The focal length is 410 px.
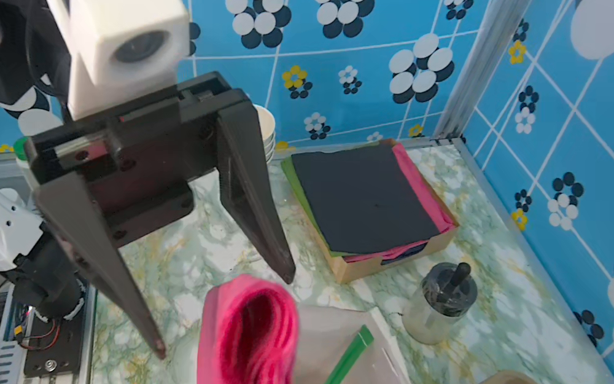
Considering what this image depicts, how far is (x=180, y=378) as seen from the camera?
53.3 cm

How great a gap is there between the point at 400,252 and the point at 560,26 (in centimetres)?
41.1

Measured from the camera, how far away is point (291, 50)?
0.733 metres

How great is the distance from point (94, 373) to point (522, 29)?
85.4 centimetres

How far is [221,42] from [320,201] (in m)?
0.300

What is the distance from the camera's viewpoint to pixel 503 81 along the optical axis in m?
0.825

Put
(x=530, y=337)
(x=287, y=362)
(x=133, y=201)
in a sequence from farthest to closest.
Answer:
(x=530, y=337)
(x=133, y=201)
(x=287, y=362)

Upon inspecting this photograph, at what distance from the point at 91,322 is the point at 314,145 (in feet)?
1.825

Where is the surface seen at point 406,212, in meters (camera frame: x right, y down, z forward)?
(0.159, 0.033, 0.704)

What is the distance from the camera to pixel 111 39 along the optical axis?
11.7 cm

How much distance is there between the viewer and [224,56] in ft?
2.315

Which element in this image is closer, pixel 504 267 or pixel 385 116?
pixel 504 267

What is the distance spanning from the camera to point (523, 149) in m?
0.795

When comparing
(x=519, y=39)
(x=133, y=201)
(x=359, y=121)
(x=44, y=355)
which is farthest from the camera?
(x=359, y=121)

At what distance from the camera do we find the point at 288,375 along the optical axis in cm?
7.2

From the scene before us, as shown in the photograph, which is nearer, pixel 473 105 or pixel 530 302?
pixel 530 302

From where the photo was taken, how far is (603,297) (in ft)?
2.198

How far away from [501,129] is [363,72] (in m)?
0.280

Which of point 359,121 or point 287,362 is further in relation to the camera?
point 359,121

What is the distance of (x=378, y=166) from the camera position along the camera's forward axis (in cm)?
75.6

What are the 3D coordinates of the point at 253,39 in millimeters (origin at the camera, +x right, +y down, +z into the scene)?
(-93, -241, 695)

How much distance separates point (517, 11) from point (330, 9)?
32.6 centimetres

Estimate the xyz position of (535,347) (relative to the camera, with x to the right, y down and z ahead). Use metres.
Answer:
(0.324, 0.213, 0.641)
